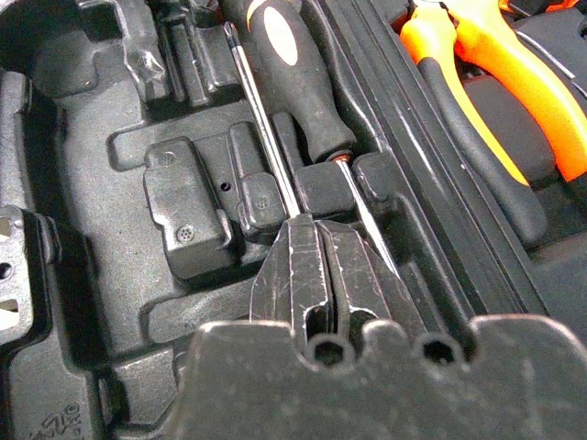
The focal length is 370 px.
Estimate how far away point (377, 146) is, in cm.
12.2
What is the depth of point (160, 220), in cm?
11.1
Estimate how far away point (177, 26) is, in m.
0.15
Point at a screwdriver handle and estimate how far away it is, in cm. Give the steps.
Pixel: (288, 49)
Edge pixels: (274, 88), (325, 67)
Size in the image = √((325 − 274)² + (88 − 67)²) = 55 px
Actual size ≈ 2.1 cm
Distance = focal length × actual size / size in the image = 370 × 2.1 / 55 = 14.1 cm
